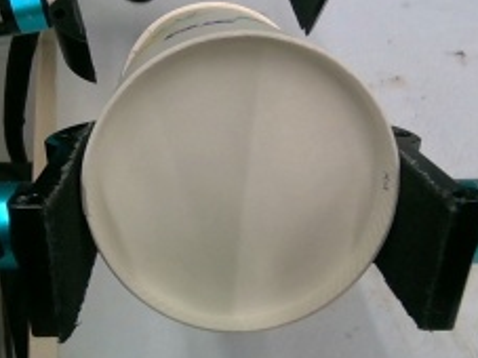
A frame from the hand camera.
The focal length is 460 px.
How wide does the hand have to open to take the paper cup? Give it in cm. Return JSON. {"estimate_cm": 5.8}
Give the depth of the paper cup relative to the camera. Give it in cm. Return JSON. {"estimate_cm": 8.5}
